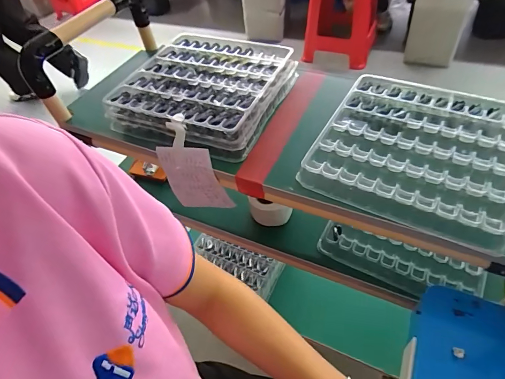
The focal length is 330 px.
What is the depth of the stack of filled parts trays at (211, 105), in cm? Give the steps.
Edge pixels: (103, 98), (284, 97)
Actual size: about 32.2 cm
Apparent size = sqrt((284 - 103)^2 + (98 - 97)^2) = 181 px
Depth = focal length * actual size / apparent size = 330 * 32.2 / 181 = 58.7 cm
